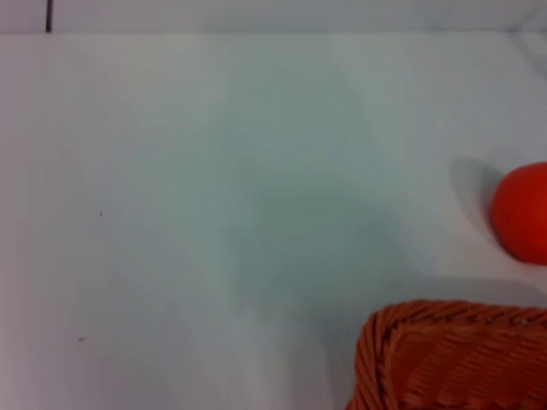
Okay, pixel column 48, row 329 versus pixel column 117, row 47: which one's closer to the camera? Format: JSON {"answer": "pixel column 48, row 329"}
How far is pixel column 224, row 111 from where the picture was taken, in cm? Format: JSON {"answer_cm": 38.9}
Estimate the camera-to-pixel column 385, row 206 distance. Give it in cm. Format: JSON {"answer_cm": 39.6}
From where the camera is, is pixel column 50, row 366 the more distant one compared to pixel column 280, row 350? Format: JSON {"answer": false}
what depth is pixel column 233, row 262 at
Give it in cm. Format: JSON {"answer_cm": 32.2}
